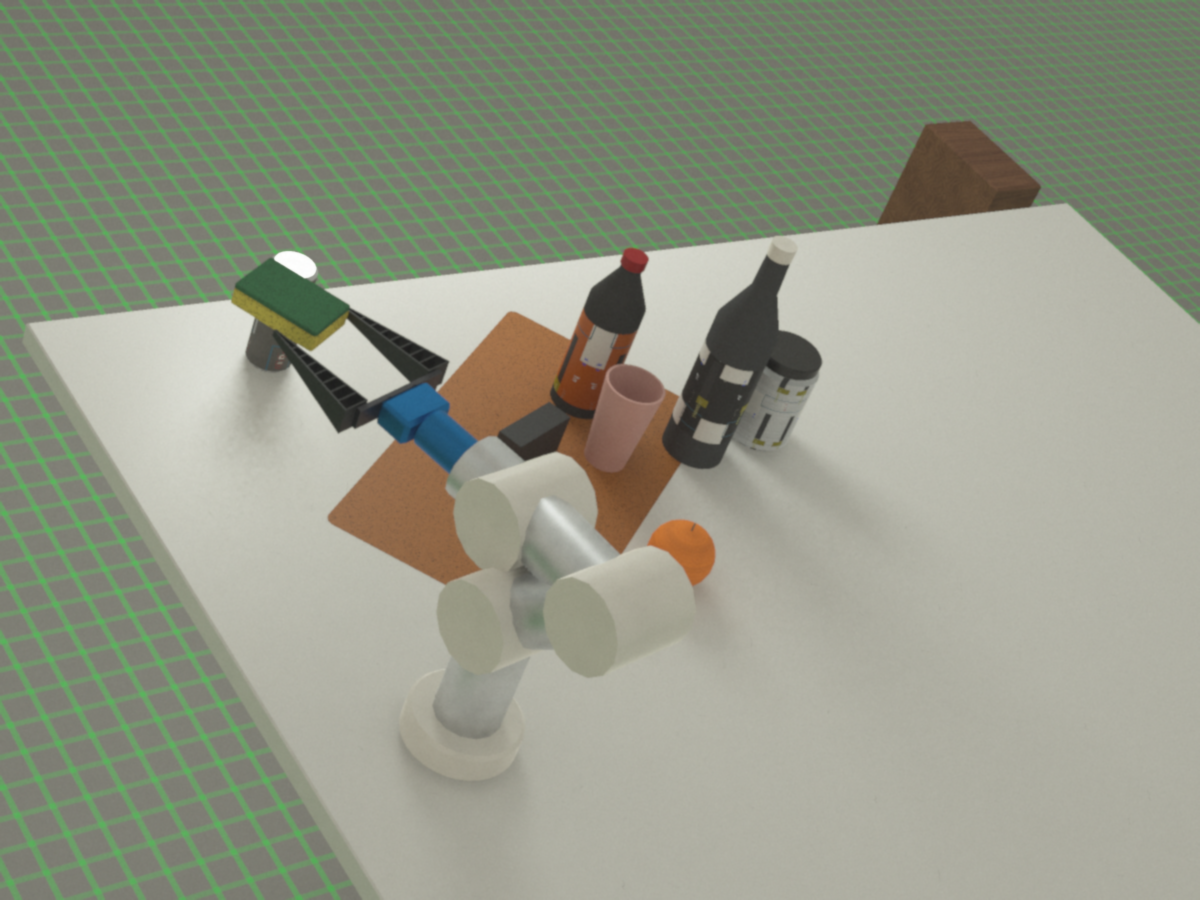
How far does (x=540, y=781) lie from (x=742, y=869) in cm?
21.0

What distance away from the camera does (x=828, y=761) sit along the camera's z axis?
2.17 m

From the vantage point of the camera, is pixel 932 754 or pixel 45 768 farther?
pixel 45 768

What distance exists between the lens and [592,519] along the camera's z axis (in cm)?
194.1

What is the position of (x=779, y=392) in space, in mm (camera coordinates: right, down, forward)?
(210, -67, 2483)

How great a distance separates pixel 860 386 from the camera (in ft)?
8.94

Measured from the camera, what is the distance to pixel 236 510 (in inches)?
85.50

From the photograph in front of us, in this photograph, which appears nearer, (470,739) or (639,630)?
(639,630)

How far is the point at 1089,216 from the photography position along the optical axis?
5031mm

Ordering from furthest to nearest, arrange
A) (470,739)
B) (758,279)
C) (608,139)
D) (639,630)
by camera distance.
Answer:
(608,139)
(758,279)
(470,739)
(639,630)

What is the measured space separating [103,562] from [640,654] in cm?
153.6

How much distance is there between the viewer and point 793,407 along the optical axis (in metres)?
2.50

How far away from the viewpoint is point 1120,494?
272.8 cm

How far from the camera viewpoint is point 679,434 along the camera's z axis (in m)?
2.46

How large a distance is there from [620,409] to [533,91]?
2393 mm

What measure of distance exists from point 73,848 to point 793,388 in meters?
1.10

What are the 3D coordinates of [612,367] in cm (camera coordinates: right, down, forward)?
(1.4, -9.3, 238.1)

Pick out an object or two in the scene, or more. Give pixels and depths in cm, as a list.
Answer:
- bottle (729,366): 238.7 cm
